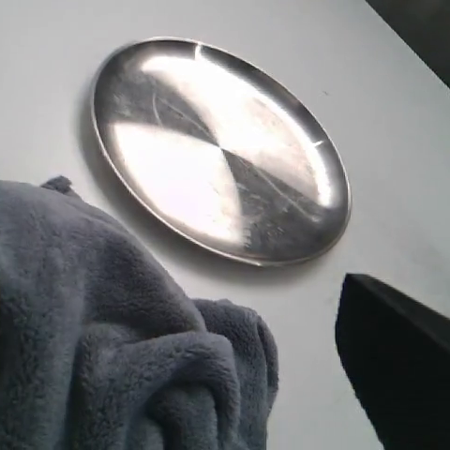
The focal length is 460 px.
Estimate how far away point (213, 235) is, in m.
0.37
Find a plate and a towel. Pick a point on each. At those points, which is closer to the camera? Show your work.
Plate: pixel (218, 145), depth ≈ 43.9 cm
Towel: pixel (74, 319), depth ≈ 19.2 cm
Comparison: 19.2 < 43.9
Answer: towel
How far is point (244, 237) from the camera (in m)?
0.38
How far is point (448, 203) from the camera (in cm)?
53.9
